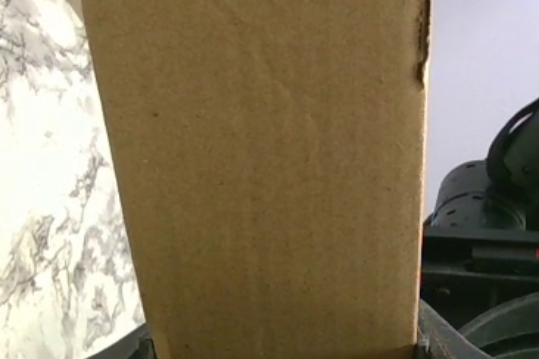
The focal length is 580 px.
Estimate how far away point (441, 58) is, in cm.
72.3
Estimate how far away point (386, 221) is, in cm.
9.6
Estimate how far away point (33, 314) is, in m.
0.366
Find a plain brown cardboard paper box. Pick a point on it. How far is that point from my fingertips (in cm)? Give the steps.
Where the fingertips would meet: pixel (297, 310), depth: about 14.9 cm
Plain brown cardboard paper box: pixel (258, 50), depth: about 8.4 cm
Ahead = object depth - fingertip depth = 8.4 - 14.9 = -6.5 cm
Right of the fingertips: about -0.2 cm
Down from the fingertips: about -4.6 cm
Total distance = sqrt(ahead^2 + right^2 + down^2) = sqrt((-6.5)^2 + (-0.2)^2 + (-4.6)^2) = 8.0 cm
